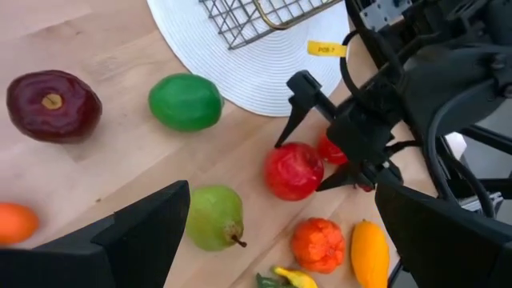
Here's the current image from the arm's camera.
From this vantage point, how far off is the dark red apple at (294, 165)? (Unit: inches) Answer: 13.0 in or so.
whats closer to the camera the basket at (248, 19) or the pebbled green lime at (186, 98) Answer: The pebbled green lime is closer.
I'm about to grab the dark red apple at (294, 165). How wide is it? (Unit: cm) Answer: Best guess: 7.8 cm.
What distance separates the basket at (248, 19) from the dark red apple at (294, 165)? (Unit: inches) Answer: 9.2 in
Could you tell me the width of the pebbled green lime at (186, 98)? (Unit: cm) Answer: It measures about 8.2 cm.
